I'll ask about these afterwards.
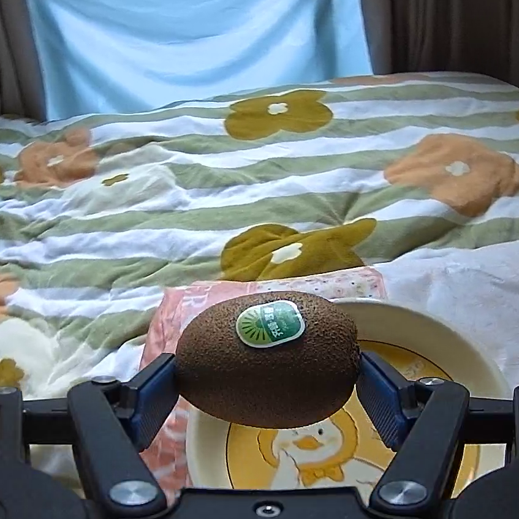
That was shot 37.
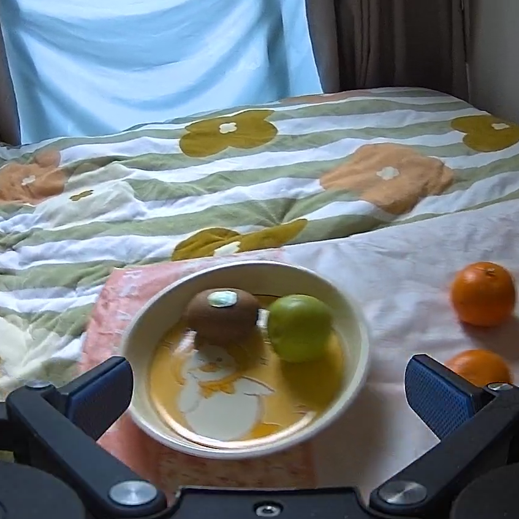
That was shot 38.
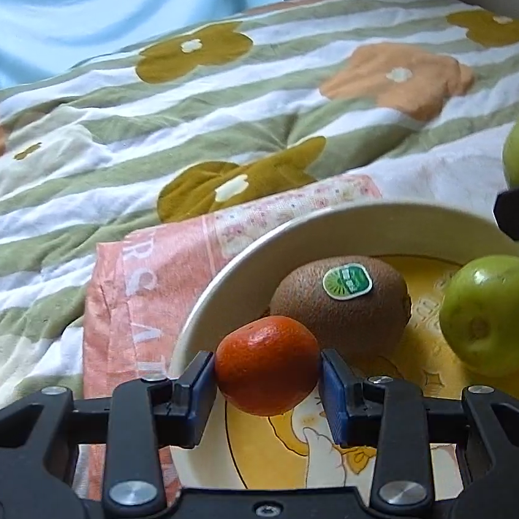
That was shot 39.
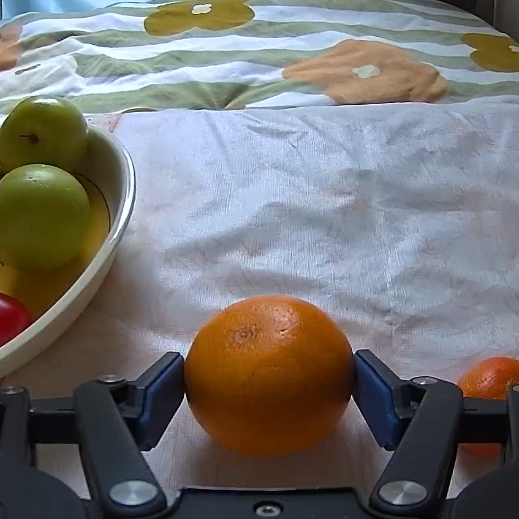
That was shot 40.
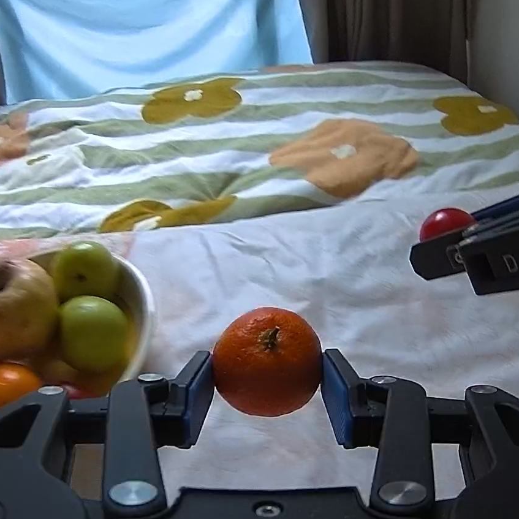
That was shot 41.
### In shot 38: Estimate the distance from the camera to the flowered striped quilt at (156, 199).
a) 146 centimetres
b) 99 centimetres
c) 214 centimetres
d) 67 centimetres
b

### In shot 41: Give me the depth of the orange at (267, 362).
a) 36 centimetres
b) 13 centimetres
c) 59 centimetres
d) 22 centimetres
b

